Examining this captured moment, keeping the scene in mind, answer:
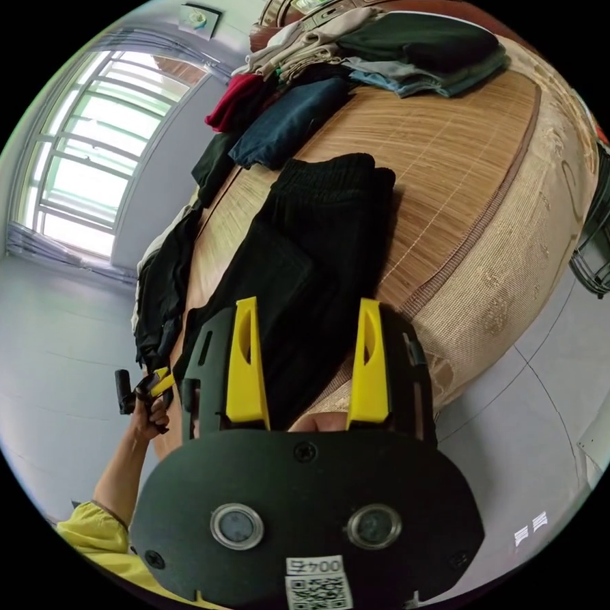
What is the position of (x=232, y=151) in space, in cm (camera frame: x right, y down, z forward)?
(-25.1, -52.5, 50.3)

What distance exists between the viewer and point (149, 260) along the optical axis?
78.3 cm

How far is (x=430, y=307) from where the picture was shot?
5.91 inches

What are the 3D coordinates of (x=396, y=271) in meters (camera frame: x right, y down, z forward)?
(0.092, -0.034, 0.178)

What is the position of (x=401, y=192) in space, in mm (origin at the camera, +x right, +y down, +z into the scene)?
(116, -137, 189)

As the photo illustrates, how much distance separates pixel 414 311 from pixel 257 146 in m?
0.538

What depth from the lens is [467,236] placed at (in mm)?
131

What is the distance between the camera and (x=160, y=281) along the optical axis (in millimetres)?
720

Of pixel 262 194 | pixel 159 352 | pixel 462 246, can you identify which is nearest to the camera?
pixel 462 246

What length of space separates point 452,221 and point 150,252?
1180mm

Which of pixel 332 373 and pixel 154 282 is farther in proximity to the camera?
pixel 154 282

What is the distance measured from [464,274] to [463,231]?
46 millimetres

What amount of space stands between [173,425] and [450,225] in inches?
40.13

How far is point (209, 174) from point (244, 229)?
21.45 inches

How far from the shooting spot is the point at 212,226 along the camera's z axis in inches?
25.10

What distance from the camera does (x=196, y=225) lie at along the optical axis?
78.9cm

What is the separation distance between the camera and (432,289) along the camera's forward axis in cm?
15.0

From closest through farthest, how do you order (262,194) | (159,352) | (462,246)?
(462,246), (262,194), (159,352)

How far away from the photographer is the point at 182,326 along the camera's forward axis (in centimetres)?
63.0

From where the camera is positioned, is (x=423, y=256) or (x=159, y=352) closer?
(x=423, y=256)

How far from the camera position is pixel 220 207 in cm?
63.4

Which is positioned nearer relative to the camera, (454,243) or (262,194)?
(454,243)

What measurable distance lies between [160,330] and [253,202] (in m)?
0.719
